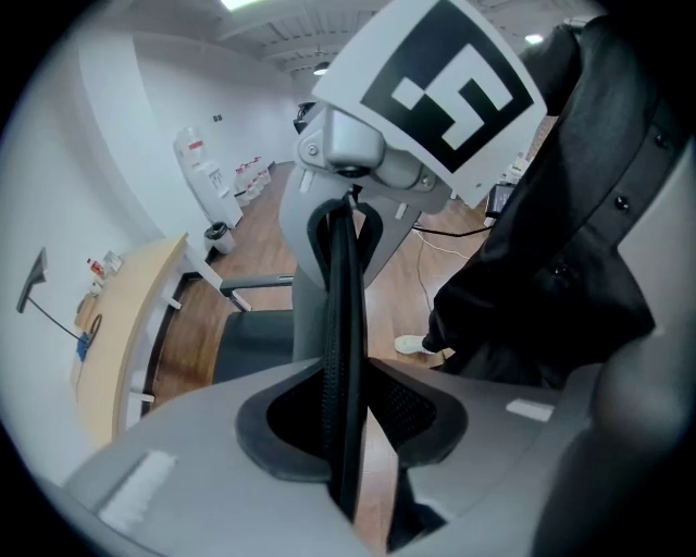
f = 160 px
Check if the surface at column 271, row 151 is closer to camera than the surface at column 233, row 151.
No
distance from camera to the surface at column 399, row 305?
Approximately 1.16 m
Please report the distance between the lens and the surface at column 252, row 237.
Approximately 1.76 m
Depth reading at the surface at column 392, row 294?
Approximately 1.22 m
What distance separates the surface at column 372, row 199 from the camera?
Approximately 0.09 m
